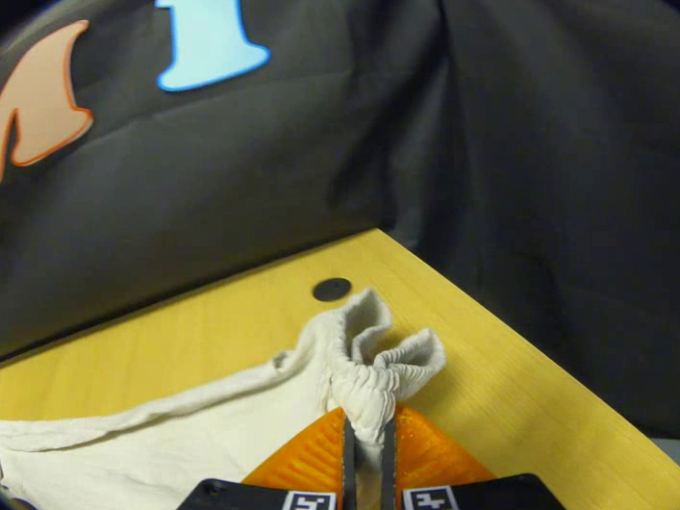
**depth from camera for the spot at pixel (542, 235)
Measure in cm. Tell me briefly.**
The depth of the spot at pixel (542, 235) is 41.9 cm.

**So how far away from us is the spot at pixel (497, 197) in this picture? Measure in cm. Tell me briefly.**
The spot at pixel (497, 197) sits 47.4 cm from the camera.

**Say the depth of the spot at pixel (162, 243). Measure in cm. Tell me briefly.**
Looking through the camera, the spot at pixel (162, 243) is about 37.4 cm away.

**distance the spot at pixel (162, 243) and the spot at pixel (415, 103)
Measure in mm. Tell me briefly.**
The spot at pixel (162, 243) and the spot at pixel (415, 103) are 430 mm apart.

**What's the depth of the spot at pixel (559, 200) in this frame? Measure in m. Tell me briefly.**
The estimated depth of the spot at pixel (559, 200) from the camera is 0.374 m.

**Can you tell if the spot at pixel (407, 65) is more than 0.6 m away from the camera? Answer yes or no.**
No

